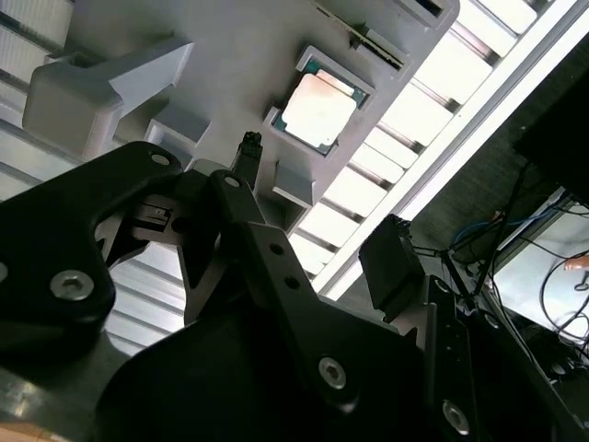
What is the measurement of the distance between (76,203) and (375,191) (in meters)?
0.268

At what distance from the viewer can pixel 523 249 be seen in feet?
3.972

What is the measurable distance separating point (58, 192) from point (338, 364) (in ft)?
0.220

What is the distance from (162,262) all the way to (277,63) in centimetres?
22.2

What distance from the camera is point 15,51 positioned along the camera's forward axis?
0.260 meters

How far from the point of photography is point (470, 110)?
0.910 ft

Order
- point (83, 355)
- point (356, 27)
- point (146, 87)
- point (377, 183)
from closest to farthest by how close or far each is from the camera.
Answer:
point (83, 355) < point (146, 87) < point (356, 27) < point (377, 183)

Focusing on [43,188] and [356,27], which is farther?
[356,27]

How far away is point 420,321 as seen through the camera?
99 millimetres

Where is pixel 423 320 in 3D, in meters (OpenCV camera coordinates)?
(0.035, 0.027, 0.096)

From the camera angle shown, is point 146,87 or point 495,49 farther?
point 495,49

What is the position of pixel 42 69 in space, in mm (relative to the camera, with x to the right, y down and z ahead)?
(-90, -54, 130)

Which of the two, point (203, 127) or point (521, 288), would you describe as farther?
point (521, 288)

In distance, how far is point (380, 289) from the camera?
0.138 m

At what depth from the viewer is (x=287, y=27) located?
0.243 m

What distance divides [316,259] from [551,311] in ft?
4.701

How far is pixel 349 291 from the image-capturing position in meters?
1.548

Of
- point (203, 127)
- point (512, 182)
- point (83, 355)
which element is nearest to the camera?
point (83, 355)

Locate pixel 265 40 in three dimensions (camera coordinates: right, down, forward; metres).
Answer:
(-0.019, -0.122, 0.247)

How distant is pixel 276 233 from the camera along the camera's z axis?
3.64 inches

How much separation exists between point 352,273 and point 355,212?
0.070 m

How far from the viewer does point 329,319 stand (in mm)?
75

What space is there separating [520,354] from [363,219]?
239mm
